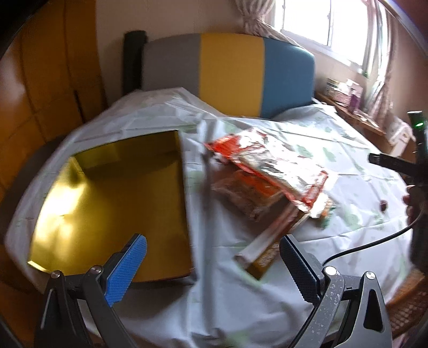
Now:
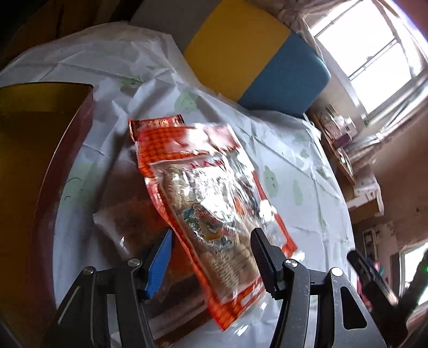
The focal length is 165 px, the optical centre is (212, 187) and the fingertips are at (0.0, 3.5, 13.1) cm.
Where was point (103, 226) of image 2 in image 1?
[220, 189]
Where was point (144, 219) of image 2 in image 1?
[241, 180]
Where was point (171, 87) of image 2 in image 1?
[216, 121]
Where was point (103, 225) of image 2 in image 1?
[220, 188]
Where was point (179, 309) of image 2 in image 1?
[277, 220]
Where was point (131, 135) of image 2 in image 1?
[211, 150]
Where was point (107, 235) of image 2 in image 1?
[225, 192]
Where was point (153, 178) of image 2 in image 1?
[237, 158]
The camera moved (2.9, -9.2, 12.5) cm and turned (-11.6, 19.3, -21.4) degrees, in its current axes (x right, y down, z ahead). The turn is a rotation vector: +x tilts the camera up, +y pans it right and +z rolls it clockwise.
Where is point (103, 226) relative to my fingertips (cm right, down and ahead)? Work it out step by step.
Same point in image 1: (220, 189)
Lens distortion: too large to triangulate
Depth by eye ≈ 11.6 cm
Right of the camera ≈ -9.3 cm
Down from the camera ≈ 3.3 cm
Offset = (right, down, depth) - fingertips = (-9.3, 3.3, 11.6) - (0.0, 3.5, 13.1) = (-9.3, -0.2, -1.5) cm
Between the fingers? no
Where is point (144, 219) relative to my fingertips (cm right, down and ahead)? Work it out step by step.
Same point in image 1: (241, 180)
Lens distortion: small
Without the rotation = (241, 180) rotated by (11.6, -19.3, 21.4) degrees = (193, 147)
Shift in y = 147 - 219 = -72 px
Pixels from centre = 147 - 187 = -40 px
Depth = (focal length · move down - pixels from centre · move ahead) / shift = (165 · (-9.2) - (-40) · 12.5) / (-72) = (-1518 - (-500)) / (-72) = -1018 / (-72) = 14.1 cm
Right of the camera ≈ -6.3 cm
Down from the camera ≈ 3.0 cm
Offset = (right, down, depth) - fingertips = (-6.3, 3.0, 14.1) - (0.0, 3.5, 13.1) = (-6.3, -0.5, 1.0) cm
Between the fingers? no
